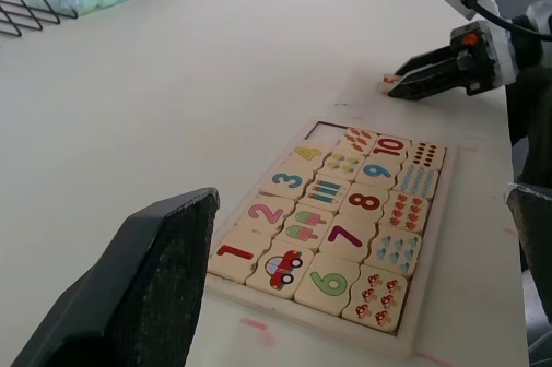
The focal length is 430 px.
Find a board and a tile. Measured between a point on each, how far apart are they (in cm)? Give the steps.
Board: pixel (341, 225), depth ~ 27.6 cm
Tile: pixel (390, 82), depth ~ 45.7 cm
Gap in the image plane ~ 13.5 cm
Depth gap = 45.7 - 27.6 = 18.1 cm
Total distance = sqrt(gap in the image plane**2 + depth gap**2) = sqrt(13.5**2 + 18.1**2) = 22.6 cm
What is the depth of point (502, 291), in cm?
24.3
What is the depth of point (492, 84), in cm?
40.2
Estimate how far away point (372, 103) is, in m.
0.428
